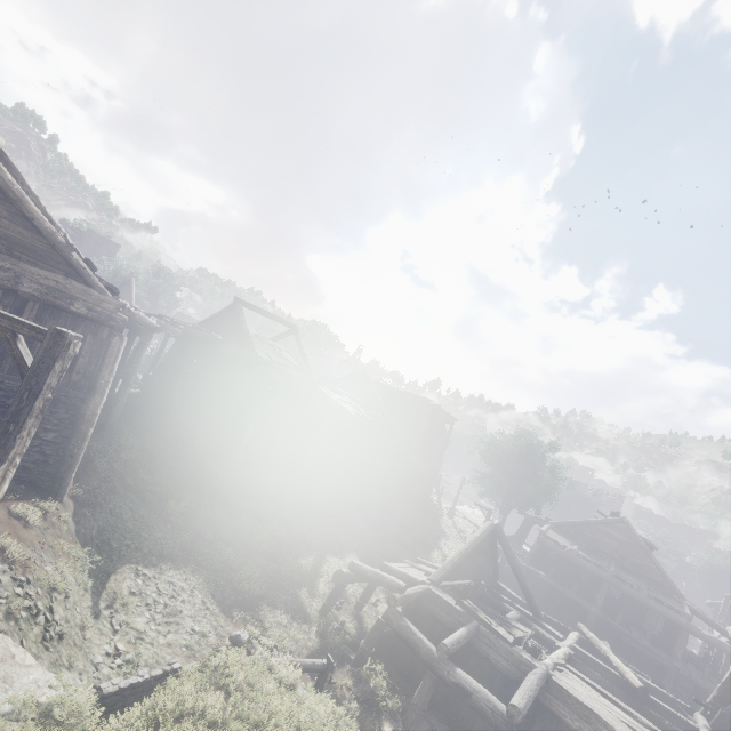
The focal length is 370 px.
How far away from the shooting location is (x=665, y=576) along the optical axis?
24688 mm

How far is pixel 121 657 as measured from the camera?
28.9 ft

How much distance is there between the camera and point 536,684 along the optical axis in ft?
35.8

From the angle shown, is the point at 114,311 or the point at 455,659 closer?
the point at 114,311

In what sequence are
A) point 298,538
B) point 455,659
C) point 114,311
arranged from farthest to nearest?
point 298,538 > point 455,659 > point 114,311

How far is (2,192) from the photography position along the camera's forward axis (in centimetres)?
877

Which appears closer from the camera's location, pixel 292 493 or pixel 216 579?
pixel 216 579

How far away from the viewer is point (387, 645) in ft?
46.7

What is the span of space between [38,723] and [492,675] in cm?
1259

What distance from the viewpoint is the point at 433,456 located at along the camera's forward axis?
1478 inches

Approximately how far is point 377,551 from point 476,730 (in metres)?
10.8

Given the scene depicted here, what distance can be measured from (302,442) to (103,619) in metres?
15.6

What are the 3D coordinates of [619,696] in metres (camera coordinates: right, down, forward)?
(10.29, 13.39, 14.80)

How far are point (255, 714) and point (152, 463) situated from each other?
14705 mm

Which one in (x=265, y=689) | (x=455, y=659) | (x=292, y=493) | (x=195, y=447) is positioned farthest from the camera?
(x=292, y=493)

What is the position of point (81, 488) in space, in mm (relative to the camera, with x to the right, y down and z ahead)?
(-9258, 4005, 11922)

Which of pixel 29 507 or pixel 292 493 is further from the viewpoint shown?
pixel 292 493

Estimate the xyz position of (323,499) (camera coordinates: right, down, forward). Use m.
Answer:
(-2.67, 8.58, 23.38)

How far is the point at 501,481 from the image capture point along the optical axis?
40.4 meters

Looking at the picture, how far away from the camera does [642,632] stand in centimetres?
2403

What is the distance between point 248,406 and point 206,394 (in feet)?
9.81

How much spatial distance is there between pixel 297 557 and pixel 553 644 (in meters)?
11.5

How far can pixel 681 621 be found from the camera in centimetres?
2198
